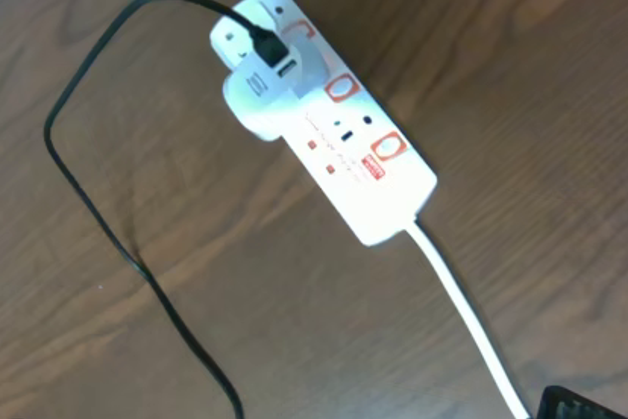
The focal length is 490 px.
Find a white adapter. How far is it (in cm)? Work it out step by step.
Location: (301, 100)
Opposite edges: (289, 144), (361, 83)
Apparent span = √((361 - 289)² + (144 - 83)²) = 94 px
True span ≈ 6.5 cm
Distance = focal length × true span / apparent span = 490 × 6.5 / 94 = 33.9 cm
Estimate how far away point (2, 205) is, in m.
0.457
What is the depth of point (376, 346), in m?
0.348
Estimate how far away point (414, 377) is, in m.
0.339
